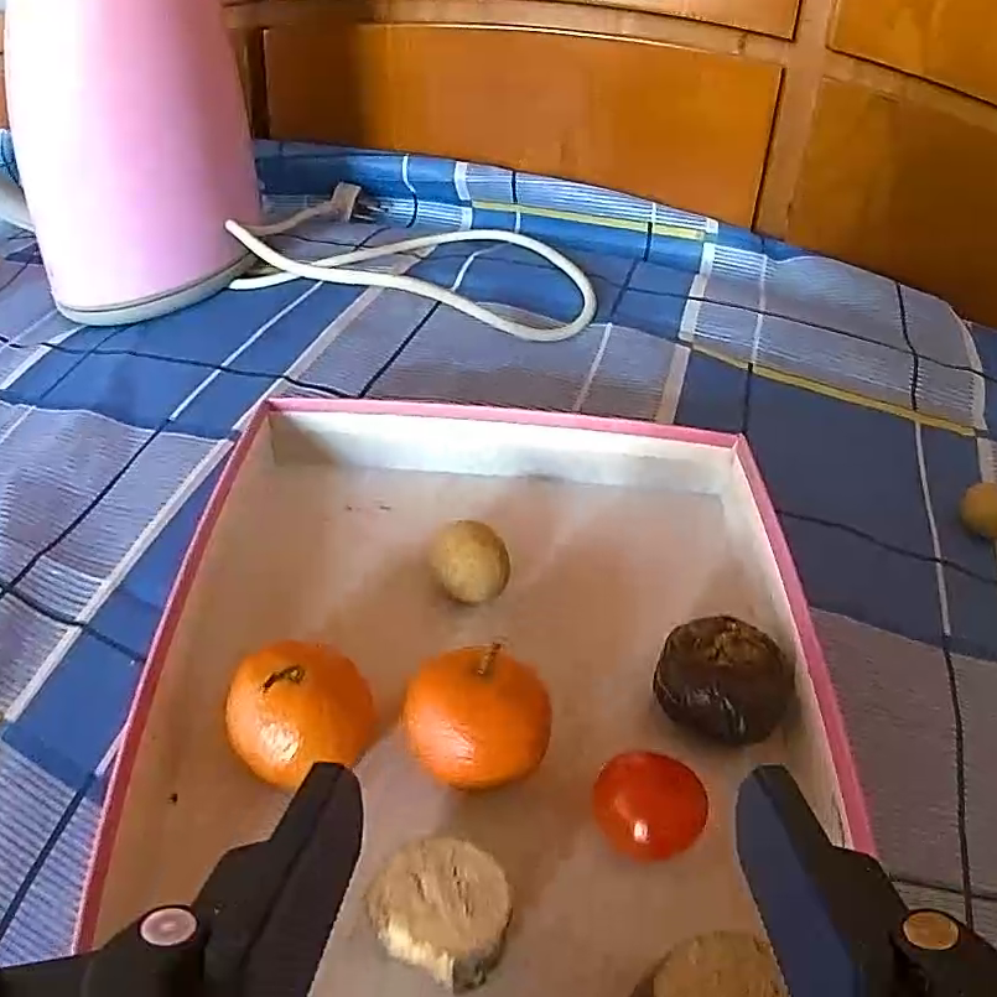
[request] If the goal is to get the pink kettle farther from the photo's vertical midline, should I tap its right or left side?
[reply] right
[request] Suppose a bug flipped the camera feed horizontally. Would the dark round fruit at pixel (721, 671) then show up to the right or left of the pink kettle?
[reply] left
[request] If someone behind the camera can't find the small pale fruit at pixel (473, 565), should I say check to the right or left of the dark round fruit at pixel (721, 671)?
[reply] left
